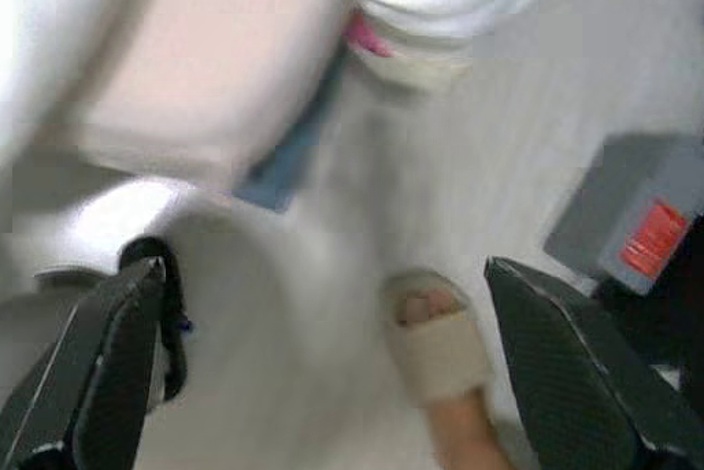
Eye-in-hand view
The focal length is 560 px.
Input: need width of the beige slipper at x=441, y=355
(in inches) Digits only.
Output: 4.5
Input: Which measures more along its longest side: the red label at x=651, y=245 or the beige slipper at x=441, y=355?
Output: beige slipper
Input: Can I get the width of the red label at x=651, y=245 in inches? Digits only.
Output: 1.8
